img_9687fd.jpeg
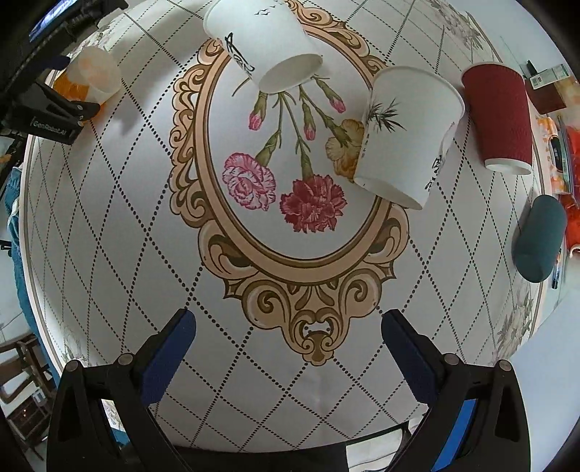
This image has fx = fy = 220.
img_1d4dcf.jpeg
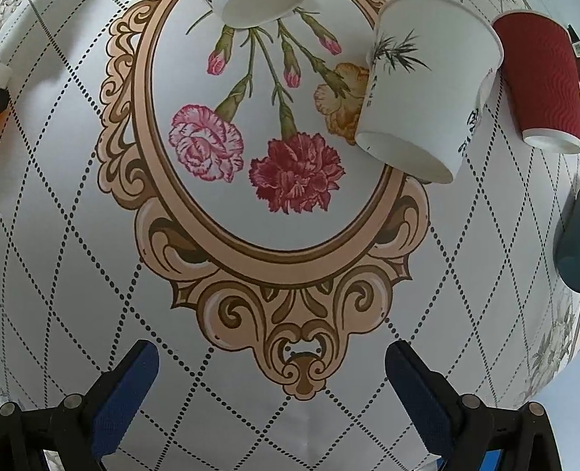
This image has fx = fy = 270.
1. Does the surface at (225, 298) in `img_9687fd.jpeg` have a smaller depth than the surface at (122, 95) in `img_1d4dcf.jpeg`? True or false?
false
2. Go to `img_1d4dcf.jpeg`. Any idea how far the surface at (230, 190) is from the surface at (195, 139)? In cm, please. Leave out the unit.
4.0
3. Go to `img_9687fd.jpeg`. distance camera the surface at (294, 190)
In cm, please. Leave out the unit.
18.7
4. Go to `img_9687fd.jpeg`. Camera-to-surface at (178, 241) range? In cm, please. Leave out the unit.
18.8
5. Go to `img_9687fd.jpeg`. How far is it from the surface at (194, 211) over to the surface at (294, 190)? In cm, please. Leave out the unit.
9.1
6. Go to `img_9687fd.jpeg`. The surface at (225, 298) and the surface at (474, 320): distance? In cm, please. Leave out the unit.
30.9
